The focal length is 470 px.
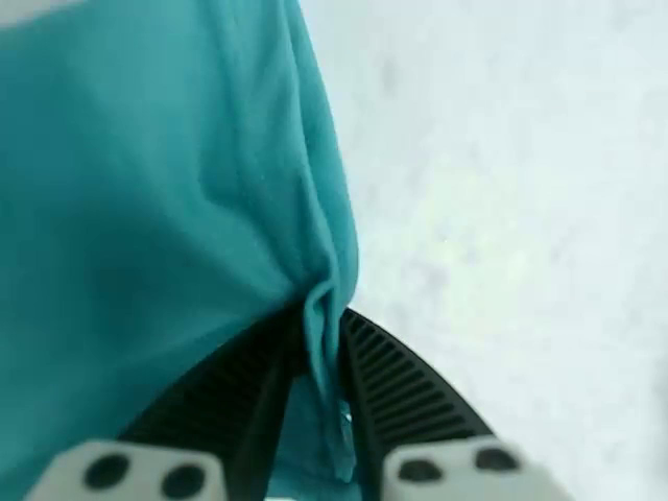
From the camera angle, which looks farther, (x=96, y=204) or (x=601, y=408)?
(x=601, y=408)

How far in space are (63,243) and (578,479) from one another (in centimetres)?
19.9

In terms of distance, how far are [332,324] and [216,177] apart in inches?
2.03

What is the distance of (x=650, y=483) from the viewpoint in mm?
182

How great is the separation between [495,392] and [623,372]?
0.044 meters

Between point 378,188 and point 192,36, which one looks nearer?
point 192,36

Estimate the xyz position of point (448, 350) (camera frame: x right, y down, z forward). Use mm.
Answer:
(37, 35, 165)

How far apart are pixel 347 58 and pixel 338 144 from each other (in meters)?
0.023

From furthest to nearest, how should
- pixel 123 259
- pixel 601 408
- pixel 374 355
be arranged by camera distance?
pixel 601 408 → pixel 123 259 → pixel 374 355

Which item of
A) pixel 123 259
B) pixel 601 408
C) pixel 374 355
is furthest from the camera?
pixel 601 408

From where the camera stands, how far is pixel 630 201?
141 millimetres

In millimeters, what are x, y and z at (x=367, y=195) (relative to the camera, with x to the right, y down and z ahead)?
(7, -17, 146)

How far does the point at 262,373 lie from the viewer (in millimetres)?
104

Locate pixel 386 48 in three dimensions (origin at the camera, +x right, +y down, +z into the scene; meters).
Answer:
(0.011, -0.055, 0.128)

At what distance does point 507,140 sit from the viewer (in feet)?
0.445

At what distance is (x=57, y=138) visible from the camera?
122mm

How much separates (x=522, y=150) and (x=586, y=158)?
1.8cm

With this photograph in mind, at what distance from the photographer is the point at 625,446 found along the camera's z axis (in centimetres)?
17.6

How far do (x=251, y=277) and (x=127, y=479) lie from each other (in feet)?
0.230

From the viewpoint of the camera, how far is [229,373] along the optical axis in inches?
4.07

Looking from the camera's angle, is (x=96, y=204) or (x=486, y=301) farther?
(x=486, y=301)

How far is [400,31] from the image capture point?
0.126 m

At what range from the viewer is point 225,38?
11.7 cm
